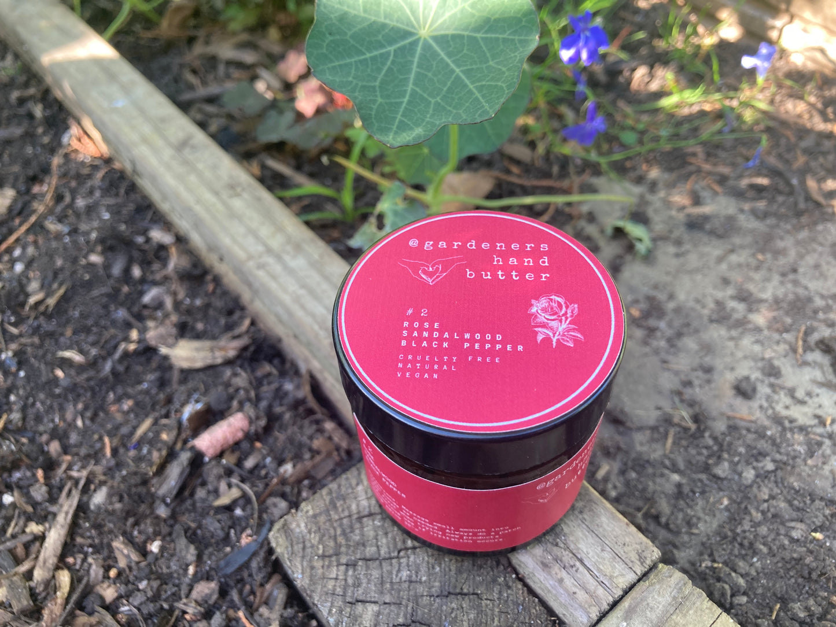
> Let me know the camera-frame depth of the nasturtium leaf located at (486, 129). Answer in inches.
10.5 inches
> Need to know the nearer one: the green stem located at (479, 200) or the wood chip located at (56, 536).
the wood chip
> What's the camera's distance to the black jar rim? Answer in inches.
6.2 inches
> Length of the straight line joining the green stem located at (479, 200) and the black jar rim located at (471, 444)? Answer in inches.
5.0 inches
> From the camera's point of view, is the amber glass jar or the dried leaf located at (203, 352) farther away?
the dried leaf
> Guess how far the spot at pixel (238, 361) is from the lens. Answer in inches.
10.0 inches
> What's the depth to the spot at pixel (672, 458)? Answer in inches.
9.4 inches
